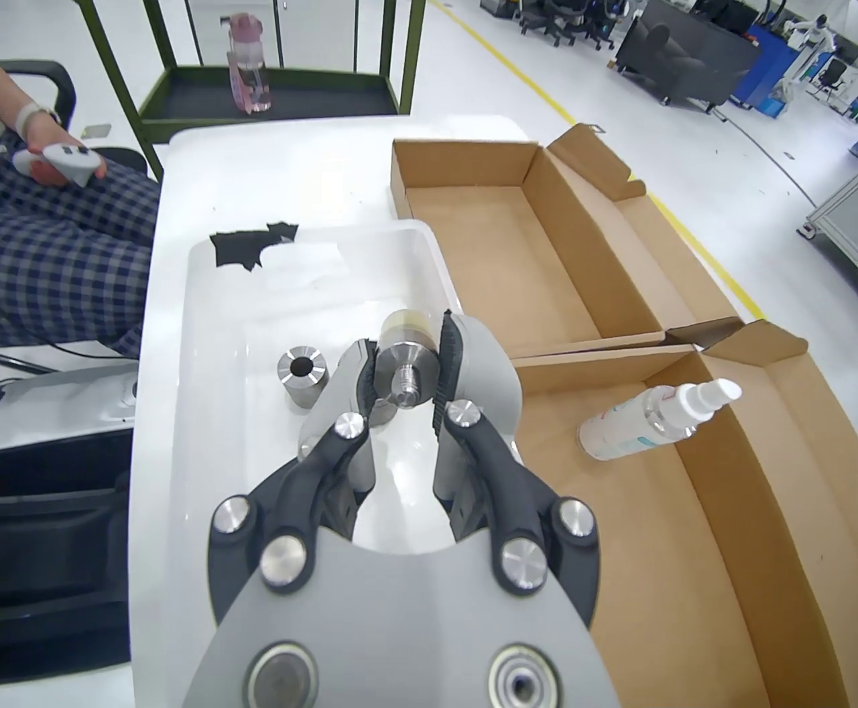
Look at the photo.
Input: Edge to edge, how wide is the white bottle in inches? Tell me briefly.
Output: Looks like 1.6 in.
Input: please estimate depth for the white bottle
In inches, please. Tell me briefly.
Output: Somewhere near 8.2 in.
